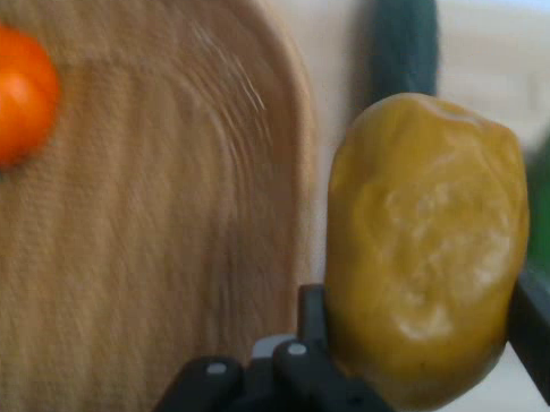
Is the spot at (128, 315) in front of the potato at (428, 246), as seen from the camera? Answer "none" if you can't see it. no
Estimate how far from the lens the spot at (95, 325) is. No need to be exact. 36 centimetres
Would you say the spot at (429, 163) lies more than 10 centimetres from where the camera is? yes
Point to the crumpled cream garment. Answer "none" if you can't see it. none
